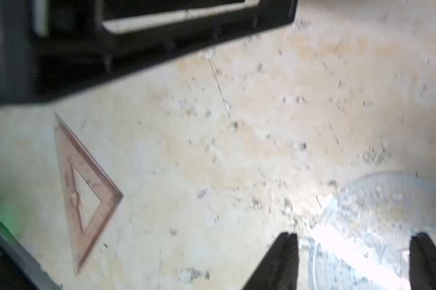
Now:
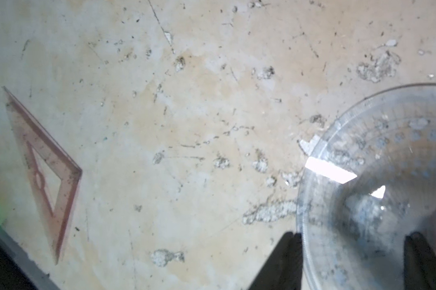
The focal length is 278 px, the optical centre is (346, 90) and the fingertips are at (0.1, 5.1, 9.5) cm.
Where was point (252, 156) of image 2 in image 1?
[280, 202]
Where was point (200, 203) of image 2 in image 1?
[231, 233]
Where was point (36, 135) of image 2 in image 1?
[83, 159]
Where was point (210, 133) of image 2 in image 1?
[249, 181]
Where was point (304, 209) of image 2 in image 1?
[315, 244]
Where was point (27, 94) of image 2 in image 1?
[79, 123]
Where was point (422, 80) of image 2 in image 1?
[402, 170]
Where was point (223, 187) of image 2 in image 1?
[253, 222]
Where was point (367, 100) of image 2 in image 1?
[367, 176]
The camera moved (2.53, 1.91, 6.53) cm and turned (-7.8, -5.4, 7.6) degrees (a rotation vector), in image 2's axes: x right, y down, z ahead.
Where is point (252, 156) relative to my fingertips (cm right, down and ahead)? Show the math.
In image 1: (280, 202)
Lens distortion: small
Corrected for the turn = (280, 202) rotated by (7.8, 5.4, -7.6) degrees = (321, 164)
Parallax in x = 321 - 252 = 69 px
Pixels from centre = 321 - 346 = -25 px
Depth = (focal length * move right - pixels from centre * move ahead) / parallax = (278 * 2.53 - (-25) * 6.53) / 69 = (703.34 - (-163.25)) / 69 = 866.59 / 69 = 12.6 cm
Right of the camera: about -4.3 cm
Down from the camera: about 2.8 cm
Offset = (right, down, depth) - fingertips = (-4.3, 2.8, 12.6) - (0.1, 5.1, 9.5) = (-4.4, -2.3, 3.1) cm
Would closing now pinch that exact spot? no
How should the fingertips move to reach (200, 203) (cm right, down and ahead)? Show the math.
In image 1: (231, 233)
Lens distortion: small
Corrected for the turn = (231, 233) rotated by (7.8, 5.4, -7.6) degrees = (282, 196)
Parallax in x = 282 - 200 = 82 px
Pixels from centre = 282 - 346 = -64 px
Depth = (focal length * move right - pixels from centre * move ahead) / parallax = (278 * 2.53 - (-64) * 6.53) / 82 = (703.34 - (-417.92)) / 82 = 1121.26 / 82 = 13.7 cm
Right of the camera: about -7.3 cm
Down from the camera: about 5.2 cm
Offset = (right, down, depth) - fingertips = (-7.3, 5.2, 13.7) - (0.1, 5.1, 9.5) = (-7.4, 0.1, 4.2) cm
Would closing now pinch that exact spot? no
